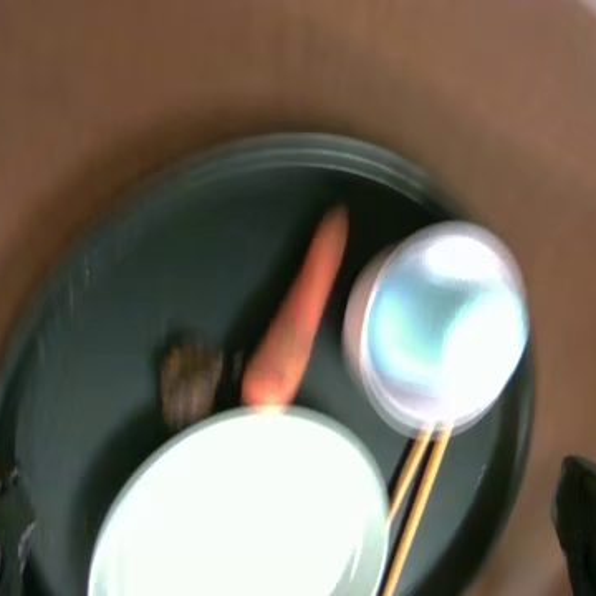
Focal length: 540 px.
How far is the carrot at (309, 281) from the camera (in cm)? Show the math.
Real span ≈ 13.0 cm
Edge pixels: (261, 404), (340, 207)
Span in pixels = sqrt((340 - 261)^2 + (404 - 207)^2) = 212 px
Distance = focal length * real span / span in pixels = 540 * 13.0 / 212 = 33.1 cm
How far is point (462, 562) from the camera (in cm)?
39.6
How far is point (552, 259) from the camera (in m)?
0.431
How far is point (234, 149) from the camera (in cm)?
31.5
